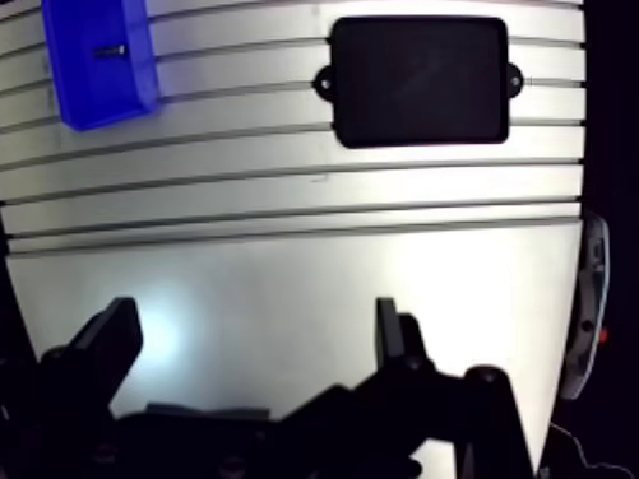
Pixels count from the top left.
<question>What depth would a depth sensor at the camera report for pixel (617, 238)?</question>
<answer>Somewhere near 1.568 m.</answer>
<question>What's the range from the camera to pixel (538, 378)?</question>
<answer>Close to 0.645 m.</answer>
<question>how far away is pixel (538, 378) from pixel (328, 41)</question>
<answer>0.544 m or so.</answer>
